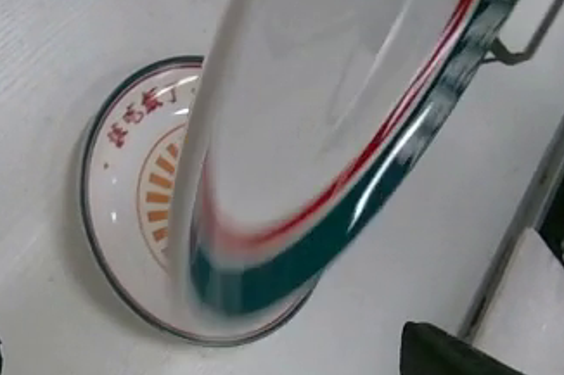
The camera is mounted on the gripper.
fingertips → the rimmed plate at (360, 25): 0.11 m
